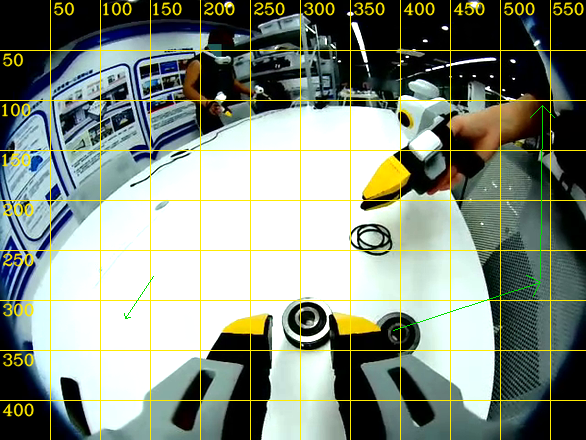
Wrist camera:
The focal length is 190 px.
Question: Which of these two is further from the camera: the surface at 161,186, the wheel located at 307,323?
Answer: The surface at 161,186

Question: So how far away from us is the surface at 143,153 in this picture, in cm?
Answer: 148.0 cm

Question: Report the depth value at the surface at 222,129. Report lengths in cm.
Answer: 103.4 cm

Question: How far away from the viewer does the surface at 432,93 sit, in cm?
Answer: 15.9 cm

